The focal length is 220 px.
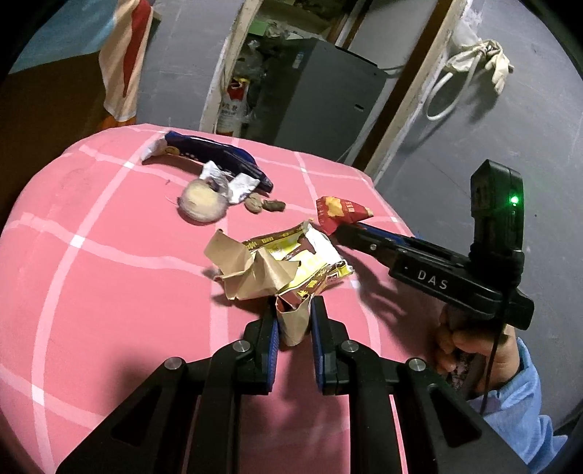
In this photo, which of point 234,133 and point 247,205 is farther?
point 234,133

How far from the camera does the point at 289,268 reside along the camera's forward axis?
12.1 cm

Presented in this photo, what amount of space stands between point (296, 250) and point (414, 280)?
0.252 feet

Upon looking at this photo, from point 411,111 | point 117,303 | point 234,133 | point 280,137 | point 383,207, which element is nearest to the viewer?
point 117,303

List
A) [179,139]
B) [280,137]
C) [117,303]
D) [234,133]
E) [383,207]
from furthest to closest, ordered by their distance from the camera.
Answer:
[234,133], [280,137], [383,207], [179,139], [117,303]

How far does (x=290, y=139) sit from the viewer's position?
3.439ft

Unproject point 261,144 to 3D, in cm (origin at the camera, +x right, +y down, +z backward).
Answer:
(-5.1, -16.1, -32.7)

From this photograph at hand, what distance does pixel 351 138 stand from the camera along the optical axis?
3.769 ft

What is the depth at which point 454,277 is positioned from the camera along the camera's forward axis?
0.105 metres

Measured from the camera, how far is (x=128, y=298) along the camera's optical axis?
0.316 feet

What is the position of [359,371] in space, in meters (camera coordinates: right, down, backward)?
(0.022, 0.041, -0.062)

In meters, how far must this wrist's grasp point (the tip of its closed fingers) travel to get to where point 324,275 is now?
0.027

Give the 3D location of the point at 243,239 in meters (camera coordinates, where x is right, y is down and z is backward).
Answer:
(-0.038, -0.005, -0.171)

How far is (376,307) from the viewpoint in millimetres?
163

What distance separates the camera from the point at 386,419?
41 millimetres

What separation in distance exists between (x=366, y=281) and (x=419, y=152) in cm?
91.1

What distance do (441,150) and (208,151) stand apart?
913 millimetres

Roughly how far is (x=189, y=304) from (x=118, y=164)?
159mm

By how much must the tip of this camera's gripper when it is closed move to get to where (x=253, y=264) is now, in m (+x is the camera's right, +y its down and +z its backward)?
(-0.020, -0.025, 0.020)

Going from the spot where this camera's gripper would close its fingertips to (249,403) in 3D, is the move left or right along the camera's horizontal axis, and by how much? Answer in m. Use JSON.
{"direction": "left", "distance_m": 0.021}

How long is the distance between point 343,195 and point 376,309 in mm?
173

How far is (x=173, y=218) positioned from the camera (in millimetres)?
152

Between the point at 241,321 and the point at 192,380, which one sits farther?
the point at 241,321

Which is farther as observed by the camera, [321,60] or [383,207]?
[321,60]

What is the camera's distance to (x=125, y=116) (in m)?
0.311

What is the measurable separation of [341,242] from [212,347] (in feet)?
0.429

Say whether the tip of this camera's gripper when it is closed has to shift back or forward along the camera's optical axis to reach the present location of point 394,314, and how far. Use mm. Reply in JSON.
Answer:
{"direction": "forward", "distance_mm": 34}
